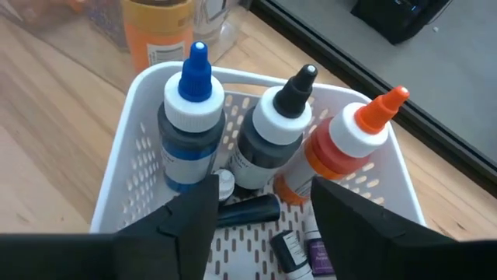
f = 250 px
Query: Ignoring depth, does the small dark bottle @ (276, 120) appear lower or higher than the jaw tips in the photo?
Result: higher
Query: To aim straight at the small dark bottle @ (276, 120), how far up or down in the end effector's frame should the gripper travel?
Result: up by 2.4 centimetres
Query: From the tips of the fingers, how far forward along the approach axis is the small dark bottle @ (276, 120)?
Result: 1.8 centimetres
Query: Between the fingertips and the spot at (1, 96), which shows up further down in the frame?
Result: the fingertips
